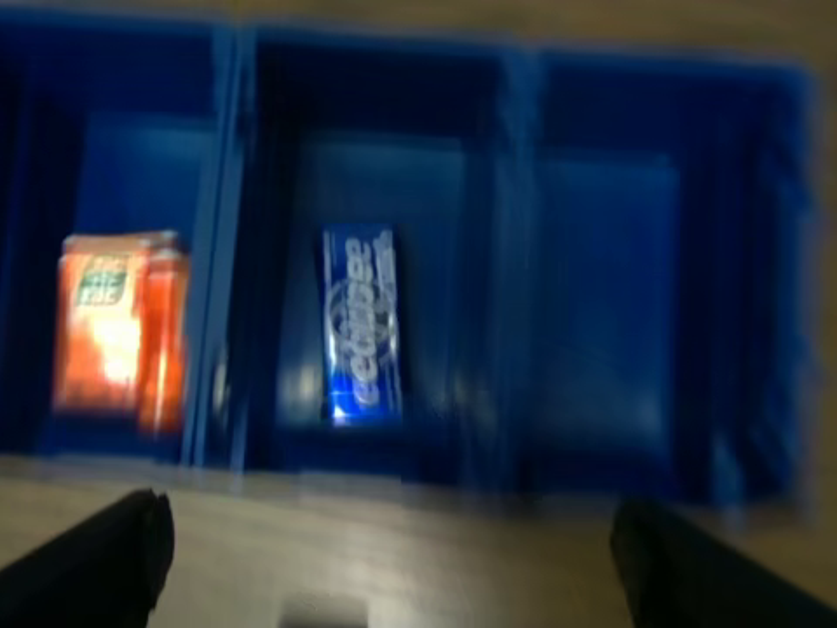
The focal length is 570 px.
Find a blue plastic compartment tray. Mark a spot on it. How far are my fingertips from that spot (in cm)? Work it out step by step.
Where the fingertips would meet: at (399, 495), depth ≈ 9.9 cm
Blue plastic compartment tray: at (581, 177), depth ≈ 27.3 cm
Ahead = object depth - fingertip depth = 27.3 - 9.9 = 17.4 cm
Right of the fingertips ≈ 8.7 cm
Down from the fingertips ≈ -9.9 cm
Total distance = √(ahead² + right² + down²) = √(17.4² + 8.7² + (-9.9)²) = 21.8 cm
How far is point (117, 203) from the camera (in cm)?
26.5
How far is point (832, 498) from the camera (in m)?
0.265
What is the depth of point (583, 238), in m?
0.270
